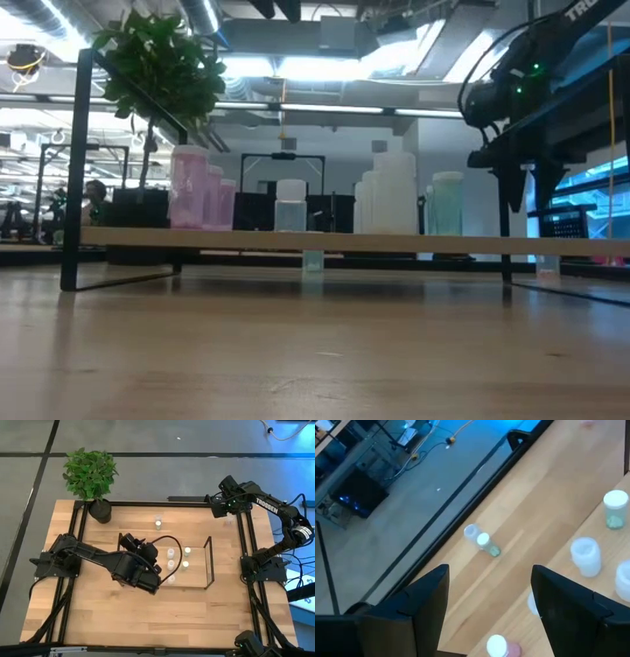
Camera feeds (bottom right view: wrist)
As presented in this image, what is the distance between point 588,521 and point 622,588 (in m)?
0.132

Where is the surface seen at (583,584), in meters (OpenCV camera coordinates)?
(0.157, 0.065, 0.301)

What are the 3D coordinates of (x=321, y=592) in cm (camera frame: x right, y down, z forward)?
(-176.3, 63.1, 243.3)

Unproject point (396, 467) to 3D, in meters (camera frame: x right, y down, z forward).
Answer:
(-1.122, -1.045, 3.103)

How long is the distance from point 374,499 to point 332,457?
29.29 inches

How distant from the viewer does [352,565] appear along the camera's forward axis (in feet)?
7.934

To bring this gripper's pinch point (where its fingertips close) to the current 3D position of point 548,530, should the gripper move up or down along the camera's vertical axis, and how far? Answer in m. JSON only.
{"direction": "up", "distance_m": 0.035}

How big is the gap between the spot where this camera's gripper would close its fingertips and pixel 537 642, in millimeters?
235

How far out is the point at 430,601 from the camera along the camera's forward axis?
0.073 m

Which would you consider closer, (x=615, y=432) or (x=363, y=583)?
(x=615, y=432)

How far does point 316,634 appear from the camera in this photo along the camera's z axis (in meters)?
0.035

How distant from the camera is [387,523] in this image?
97.94 inches

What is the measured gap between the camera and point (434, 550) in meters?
0.540

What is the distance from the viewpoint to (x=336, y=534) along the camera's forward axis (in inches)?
119.03

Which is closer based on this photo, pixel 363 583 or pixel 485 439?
pixel 363 583

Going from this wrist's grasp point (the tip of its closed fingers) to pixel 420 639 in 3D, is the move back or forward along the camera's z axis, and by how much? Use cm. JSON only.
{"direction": "back", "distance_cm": 4.4}

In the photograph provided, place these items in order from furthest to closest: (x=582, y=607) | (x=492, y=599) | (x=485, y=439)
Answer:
(x=485, y=439) → (x=492, y=599) → (x=582, y=607)

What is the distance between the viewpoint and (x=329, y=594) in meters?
2.336

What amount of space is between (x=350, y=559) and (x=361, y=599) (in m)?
0.701

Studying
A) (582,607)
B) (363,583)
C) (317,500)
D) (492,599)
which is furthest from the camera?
(317,500)

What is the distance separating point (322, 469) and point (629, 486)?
11.000ft

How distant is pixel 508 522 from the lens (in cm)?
47.7

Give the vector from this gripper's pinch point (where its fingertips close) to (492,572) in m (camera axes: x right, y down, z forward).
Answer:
(0.030, 0.049, 0.325)

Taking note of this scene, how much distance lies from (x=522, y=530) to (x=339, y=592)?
2.469m

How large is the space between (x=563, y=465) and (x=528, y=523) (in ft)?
0.536

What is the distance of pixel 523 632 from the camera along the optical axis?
30.7 centimetres

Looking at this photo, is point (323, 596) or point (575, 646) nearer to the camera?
point (575, 646)
